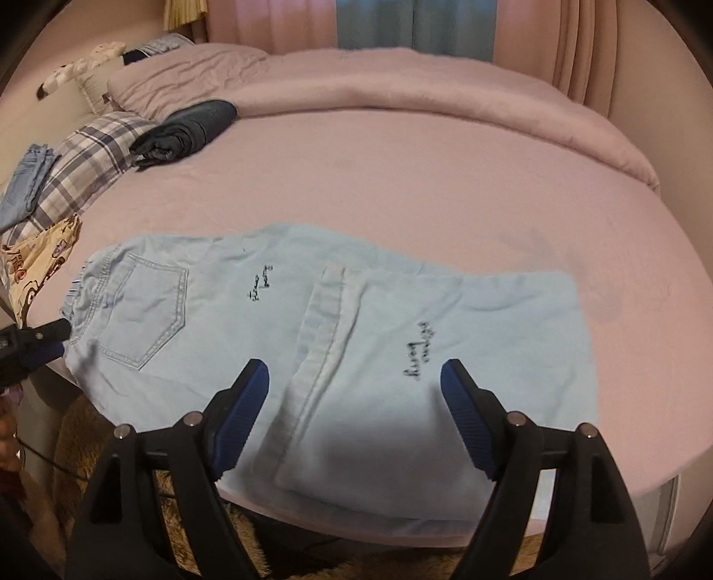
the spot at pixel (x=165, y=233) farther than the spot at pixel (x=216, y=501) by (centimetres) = 22.7
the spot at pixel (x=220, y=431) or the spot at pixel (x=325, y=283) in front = spot at pixel (x=220, y=431)
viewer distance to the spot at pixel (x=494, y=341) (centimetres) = 16.8
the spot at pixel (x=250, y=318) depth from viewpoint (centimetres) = 18.1
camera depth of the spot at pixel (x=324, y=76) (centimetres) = 49.6
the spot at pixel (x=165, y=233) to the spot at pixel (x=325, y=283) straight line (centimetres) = 23.3
